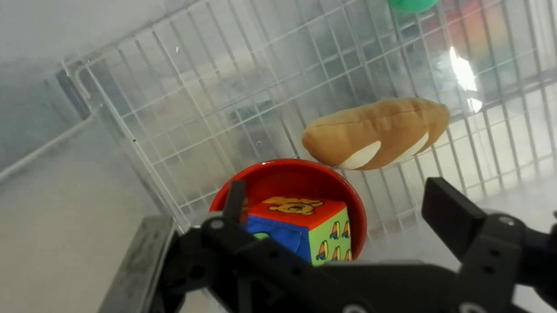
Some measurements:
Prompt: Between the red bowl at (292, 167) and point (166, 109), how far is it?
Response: around 15 centimeters

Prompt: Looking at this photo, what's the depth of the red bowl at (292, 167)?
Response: around 33 centimeters

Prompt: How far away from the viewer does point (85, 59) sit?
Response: around 33 centimeters

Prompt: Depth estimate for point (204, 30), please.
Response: around 32 centimeters

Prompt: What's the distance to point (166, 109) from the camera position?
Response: around 35 centimeters

